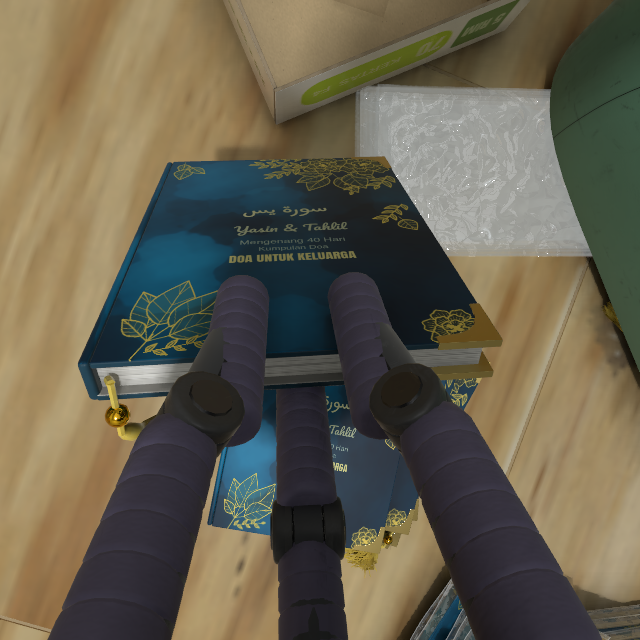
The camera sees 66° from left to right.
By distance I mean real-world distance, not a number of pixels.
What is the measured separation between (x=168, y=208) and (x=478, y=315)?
127mm

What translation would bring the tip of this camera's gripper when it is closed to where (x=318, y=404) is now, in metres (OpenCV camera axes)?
(0.005, 0.016, -0.001)

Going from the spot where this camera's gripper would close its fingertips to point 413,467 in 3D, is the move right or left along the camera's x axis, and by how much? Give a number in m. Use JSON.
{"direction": "right", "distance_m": 0.021}

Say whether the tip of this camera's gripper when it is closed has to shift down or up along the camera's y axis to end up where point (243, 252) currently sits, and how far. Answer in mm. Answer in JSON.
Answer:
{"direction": "up", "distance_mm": 29}

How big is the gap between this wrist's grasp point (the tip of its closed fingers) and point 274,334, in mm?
7

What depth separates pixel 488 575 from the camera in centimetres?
6.2

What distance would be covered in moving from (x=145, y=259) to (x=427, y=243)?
0.315 feet

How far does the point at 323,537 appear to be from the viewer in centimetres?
10.8

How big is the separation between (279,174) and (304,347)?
12.7 cm

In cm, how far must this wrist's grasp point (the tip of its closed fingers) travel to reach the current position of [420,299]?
4.0

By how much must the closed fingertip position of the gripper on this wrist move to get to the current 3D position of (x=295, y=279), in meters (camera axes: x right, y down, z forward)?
(-0.002, -0.019, 0.022)

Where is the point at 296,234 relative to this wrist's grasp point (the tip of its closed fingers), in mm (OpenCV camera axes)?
(-3, -37, 47)

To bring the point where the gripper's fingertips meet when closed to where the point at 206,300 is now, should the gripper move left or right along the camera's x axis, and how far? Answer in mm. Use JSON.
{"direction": "left", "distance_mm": 28}

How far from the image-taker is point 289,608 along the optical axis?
98mm

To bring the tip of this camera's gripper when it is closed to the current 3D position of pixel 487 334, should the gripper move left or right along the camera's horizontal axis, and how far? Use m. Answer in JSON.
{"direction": "right", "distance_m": 0.050}

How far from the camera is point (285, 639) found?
9.5cm

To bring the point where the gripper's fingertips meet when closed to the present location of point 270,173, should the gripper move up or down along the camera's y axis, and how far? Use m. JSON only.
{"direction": "up", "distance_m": 0.075}

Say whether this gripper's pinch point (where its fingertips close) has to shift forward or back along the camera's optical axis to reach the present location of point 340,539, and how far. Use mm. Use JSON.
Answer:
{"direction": "back", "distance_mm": 23}

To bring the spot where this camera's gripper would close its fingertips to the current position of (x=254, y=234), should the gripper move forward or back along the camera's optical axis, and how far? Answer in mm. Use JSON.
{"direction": "forward", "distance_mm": 47}

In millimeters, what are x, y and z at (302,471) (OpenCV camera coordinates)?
(-4, 34, 111)
